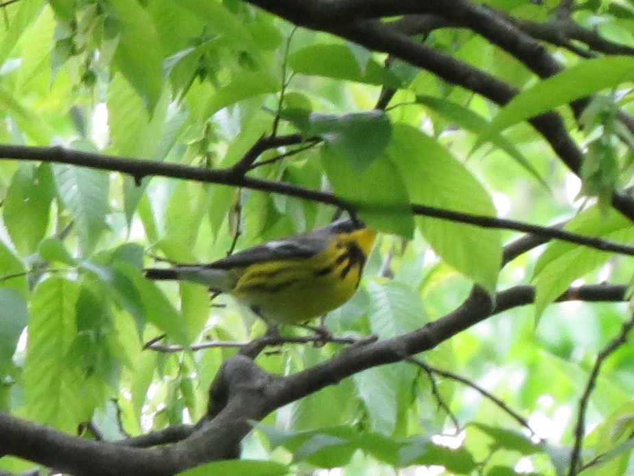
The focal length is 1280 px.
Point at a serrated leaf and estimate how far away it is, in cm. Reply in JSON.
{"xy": [448, 194], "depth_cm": 51.1}
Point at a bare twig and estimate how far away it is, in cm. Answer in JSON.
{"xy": [477, 389], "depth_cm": 59.6}
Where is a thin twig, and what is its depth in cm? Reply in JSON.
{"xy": [256, 341], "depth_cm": 69.6}
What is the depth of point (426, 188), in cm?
51.7
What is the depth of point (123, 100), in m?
0.59
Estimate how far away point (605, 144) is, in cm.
47.4
